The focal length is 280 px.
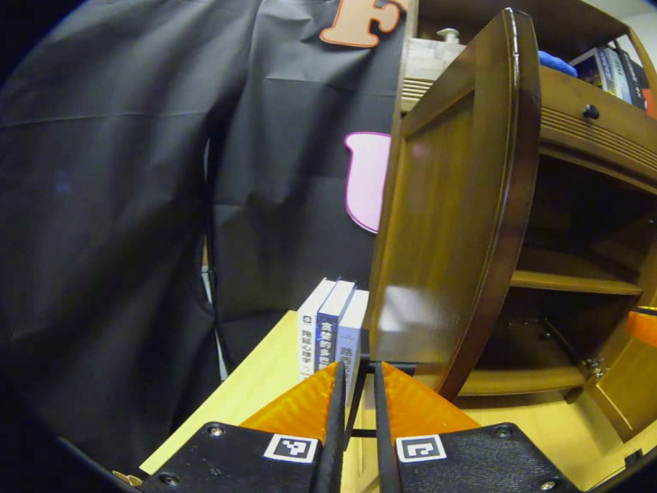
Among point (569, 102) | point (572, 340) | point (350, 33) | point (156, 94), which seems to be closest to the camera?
point (569, 102)

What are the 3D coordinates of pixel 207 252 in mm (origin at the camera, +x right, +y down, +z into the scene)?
(-302, 17, 639)

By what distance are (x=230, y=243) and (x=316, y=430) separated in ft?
2.028

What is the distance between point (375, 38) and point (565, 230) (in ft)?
2.564

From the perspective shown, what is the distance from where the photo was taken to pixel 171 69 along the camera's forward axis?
35.5cm

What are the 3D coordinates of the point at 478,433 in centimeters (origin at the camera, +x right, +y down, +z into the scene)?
(4.3, 6.7, 5.7)

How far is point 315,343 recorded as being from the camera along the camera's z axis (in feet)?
1.457

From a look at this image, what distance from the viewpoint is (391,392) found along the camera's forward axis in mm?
104

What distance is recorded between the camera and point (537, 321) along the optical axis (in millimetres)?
630

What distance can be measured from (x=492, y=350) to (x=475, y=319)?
60.0cm

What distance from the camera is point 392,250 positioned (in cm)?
33.1

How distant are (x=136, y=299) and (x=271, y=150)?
478mm

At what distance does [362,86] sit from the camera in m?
0.591

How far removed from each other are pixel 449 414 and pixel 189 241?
1.999ft

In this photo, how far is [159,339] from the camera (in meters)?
0.538

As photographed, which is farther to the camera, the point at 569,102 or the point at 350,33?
the point at 350,33

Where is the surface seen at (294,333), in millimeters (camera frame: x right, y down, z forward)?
(-102, 277, 737)

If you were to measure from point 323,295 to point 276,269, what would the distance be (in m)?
0.257

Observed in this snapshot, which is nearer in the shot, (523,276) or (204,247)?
(523,276)

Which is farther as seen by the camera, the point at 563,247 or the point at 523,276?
the point at 563,247

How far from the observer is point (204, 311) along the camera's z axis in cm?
67.7

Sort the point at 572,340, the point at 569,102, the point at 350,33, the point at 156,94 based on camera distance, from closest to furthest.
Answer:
the point at 569,102, the point at 156,94, the point at 572,340, the point at 350,33

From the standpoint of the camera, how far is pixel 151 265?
46.9 centimetres
